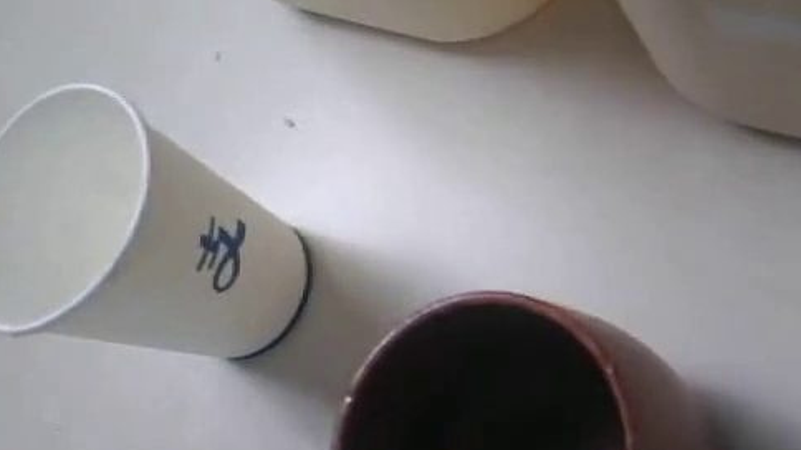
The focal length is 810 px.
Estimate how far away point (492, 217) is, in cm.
26.3
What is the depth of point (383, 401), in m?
0.179
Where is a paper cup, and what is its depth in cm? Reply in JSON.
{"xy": [95, 230], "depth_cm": 27.3}
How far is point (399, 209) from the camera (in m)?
0.281
